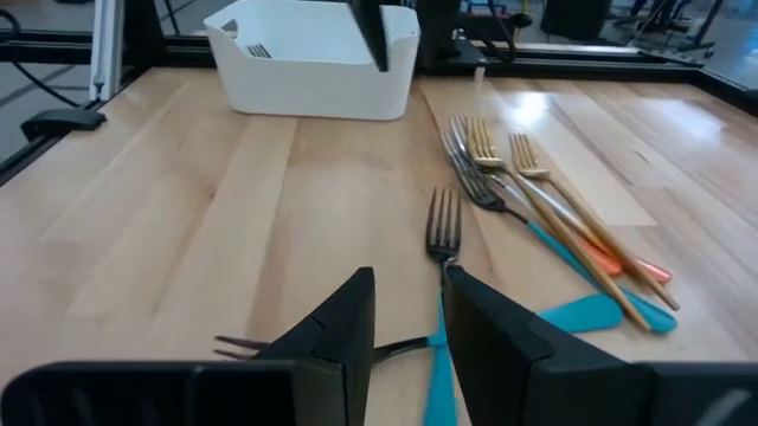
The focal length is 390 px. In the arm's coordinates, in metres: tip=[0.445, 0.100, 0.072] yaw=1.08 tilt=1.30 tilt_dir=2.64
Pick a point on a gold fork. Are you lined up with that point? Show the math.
Gold fork: pixel (530, 169)
Going straight down, the gripper lands at: (392, 423)
Gap right in the image ~ 0.121 m
Gap up in the image ~ 0.205 m
Image right, in the arm's axes = (cos(yaw), sin(yaw)) = (cos(1.08), sin(1.08)) = (0.471, 0.882)
Image up, in the arm's axes = (-sin(yaw), cos(yaw)) = (-0.882, 0.471)
Move = gap right * image right + gap up * image up = 0.121 * (0.471, 0.882) + 0.205 * (-0.882, 0.471) = (-0.124, 0.203) m
Target = tip + move = (0.445, 0.100) + (-0.124, 0.203) = (0.321, 0.303) m
Length of the move = sqrt((-0.124)**2 + 0.203**2) = 0.238 m
Lined up (within 0.02 m)? 0.238 >= 0.02, so no
